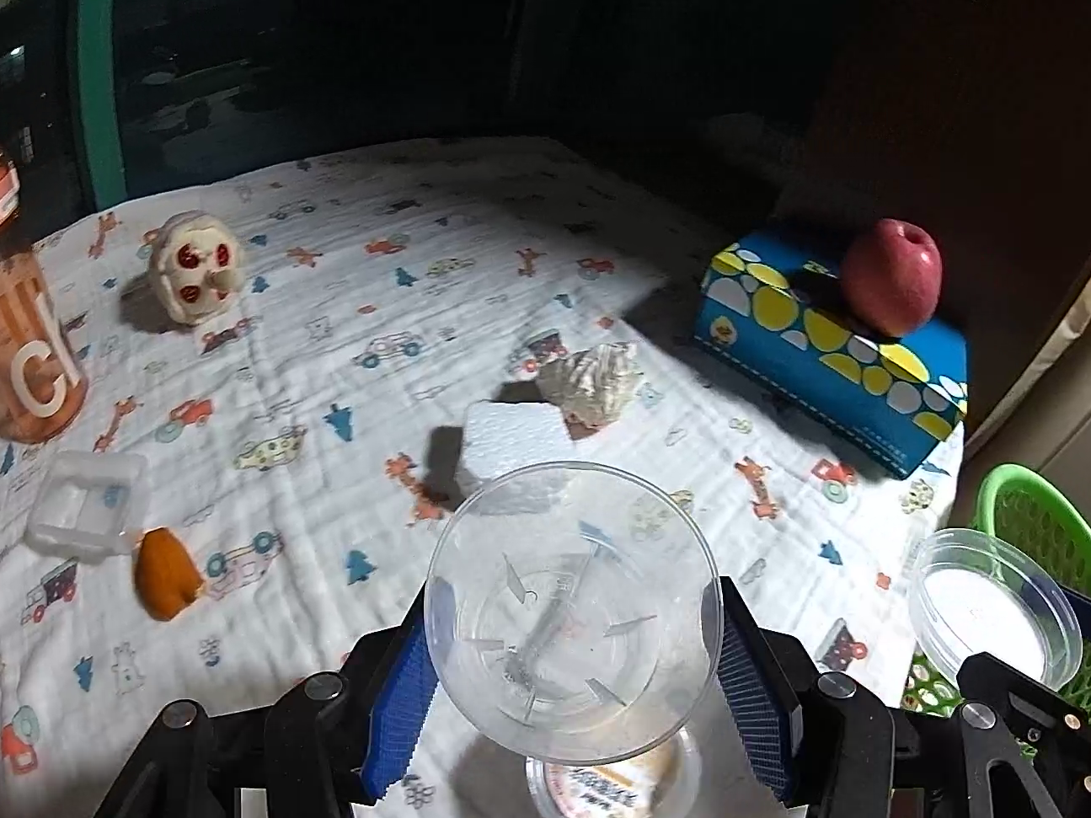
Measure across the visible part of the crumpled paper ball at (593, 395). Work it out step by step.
Physical size ≈ 4.9 cm
Edges: (582, 351), (602, 428)
Apparent size = sqrt((602 - 582)^2 + (428 - 351)^2) = 80 px
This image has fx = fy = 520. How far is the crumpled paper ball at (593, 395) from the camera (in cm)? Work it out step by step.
Distance = focal length * physical size / apparent size = 520 * 4.9 / 80 = 31.9 cm
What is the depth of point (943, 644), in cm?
15.7
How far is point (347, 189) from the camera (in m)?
0.503
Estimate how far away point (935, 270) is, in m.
0.289
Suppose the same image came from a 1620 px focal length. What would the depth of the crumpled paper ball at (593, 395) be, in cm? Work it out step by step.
Distance = focal length * physical size / apparent size = 1620 * 4.9 / 80 = 99.2 cm
